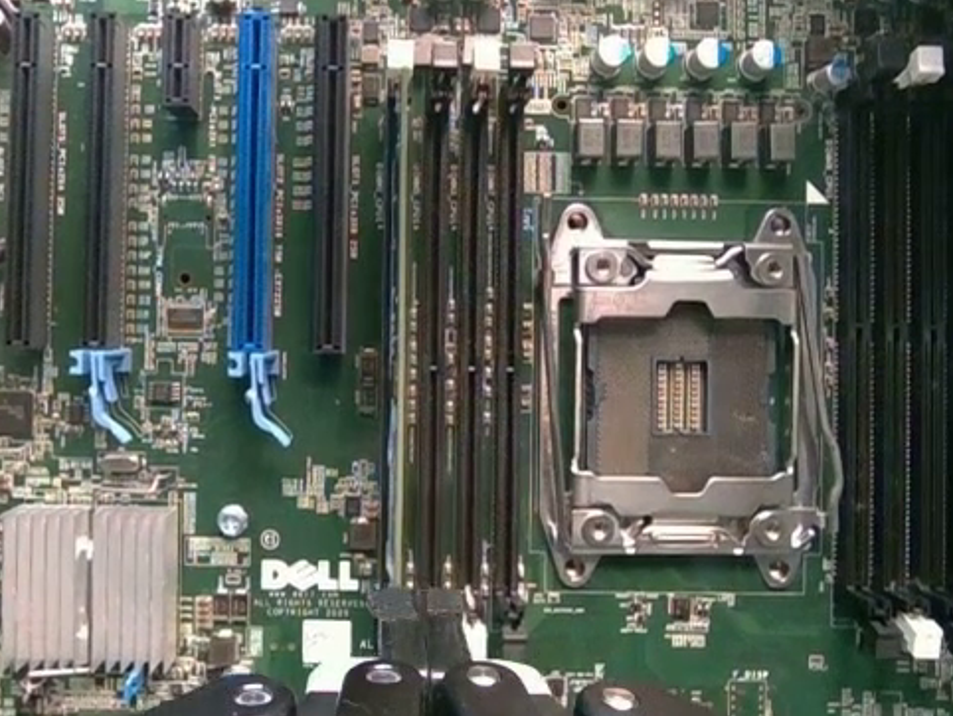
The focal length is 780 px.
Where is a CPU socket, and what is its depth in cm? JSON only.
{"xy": [679, 374], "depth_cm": 21.2}
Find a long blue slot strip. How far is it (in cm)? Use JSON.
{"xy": [252, 358], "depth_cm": 20.1}
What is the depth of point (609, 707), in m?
0.087
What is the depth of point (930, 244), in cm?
21.1
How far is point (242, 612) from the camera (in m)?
0.212
